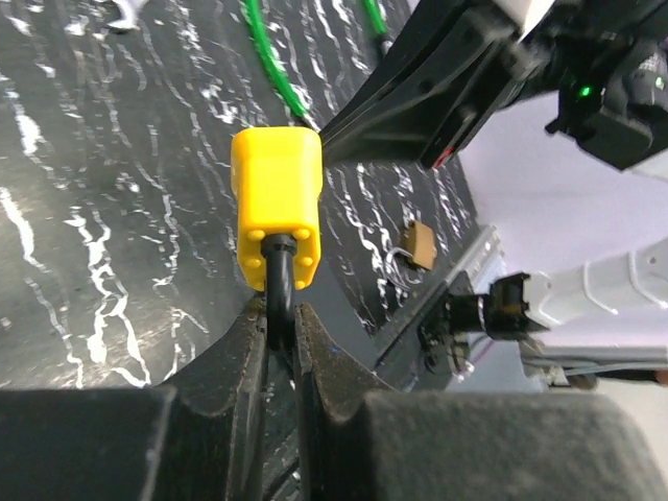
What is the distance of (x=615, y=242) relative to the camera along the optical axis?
2.833 feet

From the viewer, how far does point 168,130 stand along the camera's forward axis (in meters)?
0.39

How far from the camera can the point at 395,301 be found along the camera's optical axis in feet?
2.11

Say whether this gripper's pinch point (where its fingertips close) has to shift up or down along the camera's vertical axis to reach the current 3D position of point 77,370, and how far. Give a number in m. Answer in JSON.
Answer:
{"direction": "down", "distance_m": 0.066}

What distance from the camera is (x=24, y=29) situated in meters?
0.30

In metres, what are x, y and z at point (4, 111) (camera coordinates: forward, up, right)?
(0.287, 0.096, -0.227)

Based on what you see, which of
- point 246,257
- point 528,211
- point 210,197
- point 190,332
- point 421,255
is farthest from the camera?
point 528,211

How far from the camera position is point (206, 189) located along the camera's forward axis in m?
0.41

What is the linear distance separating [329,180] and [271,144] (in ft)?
1.43

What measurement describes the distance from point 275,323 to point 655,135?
330 millimetres

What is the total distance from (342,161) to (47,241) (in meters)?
0.21

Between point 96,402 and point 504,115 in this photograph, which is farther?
point 504,115

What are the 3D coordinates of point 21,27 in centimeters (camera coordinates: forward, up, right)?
(30.3, 16.2, -22.6)

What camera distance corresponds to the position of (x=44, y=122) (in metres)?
0.31

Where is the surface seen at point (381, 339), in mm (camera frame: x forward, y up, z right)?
(604, -117, 61)

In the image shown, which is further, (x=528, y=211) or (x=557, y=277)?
(x=528, y=211)

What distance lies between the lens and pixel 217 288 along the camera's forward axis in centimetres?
40.8

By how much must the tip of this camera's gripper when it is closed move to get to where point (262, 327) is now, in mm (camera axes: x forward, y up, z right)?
(-34, 0, 0)

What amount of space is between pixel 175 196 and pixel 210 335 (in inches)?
5.00

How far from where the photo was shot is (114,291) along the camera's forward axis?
0.33 metres

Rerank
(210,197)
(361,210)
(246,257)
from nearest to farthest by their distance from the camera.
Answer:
(246,257), (210,197), (361,210)

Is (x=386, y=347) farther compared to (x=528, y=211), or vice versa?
(x=528, y=211)

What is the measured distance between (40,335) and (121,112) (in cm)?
18.7

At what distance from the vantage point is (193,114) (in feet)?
1.36

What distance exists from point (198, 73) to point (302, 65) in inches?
6.58

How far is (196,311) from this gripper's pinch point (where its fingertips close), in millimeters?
262

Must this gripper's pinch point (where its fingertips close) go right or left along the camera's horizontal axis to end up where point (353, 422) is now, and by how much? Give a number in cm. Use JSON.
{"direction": "right", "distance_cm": 2.0}
